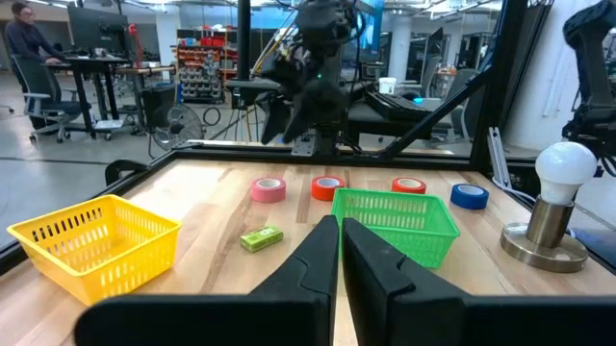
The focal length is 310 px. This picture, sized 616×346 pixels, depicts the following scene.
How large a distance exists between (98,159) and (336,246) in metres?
3.227

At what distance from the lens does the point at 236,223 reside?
0.468 meters

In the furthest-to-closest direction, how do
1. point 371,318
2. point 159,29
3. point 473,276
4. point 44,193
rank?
1. point 159,29
2. point 44,193
3. point 473,276
4. point 371,318

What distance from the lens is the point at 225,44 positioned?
12.025 ft

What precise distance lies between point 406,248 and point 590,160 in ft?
0.802

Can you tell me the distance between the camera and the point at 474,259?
408 mm

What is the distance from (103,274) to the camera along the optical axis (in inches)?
11.32

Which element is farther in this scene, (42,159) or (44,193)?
(42,159)

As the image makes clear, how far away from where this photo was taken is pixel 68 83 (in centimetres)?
335.8

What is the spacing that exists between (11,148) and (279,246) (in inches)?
144.80

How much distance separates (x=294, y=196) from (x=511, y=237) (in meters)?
0.344

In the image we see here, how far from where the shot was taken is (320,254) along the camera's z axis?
0.250ft

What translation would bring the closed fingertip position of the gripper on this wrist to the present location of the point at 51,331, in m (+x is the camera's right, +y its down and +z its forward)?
(-0.242, 0.120, 0.167)

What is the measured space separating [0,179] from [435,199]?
302.7 cm

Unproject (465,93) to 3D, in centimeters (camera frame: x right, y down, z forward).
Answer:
(34.9, -18.6, 69.8)

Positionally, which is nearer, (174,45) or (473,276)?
(473,276)

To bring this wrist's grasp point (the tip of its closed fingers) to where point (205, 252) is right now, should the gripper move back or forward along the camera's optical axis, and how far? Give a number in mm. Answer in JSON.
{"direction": "forward", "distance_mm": 283}

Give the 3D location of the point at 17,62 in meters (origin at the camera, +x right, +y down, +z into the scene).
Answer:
(-2.692, -1.041, 2.840)

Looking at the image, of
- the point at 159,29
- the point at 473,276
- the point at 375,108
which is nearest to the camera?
the point at 473,276

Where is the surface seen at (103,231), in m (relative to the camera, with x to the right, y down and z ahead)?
(-0.274, 0.073, 0.409)

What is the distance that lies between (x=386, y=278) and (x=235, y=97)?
3.572 feet

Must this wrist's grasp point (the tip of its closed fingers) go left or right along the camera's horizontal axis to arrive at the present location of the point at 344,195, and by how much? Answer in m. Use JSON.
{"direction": "right", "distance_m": 0.041}

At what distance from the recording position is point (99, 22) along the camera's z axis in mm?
2990

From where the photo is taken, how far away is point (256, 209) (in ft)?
1.694

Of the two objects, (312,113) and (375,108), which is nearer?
(312,113)

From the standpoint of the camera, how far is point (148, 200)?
1.730 ft

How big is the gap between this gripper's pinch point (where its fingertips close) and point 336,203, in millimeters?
323
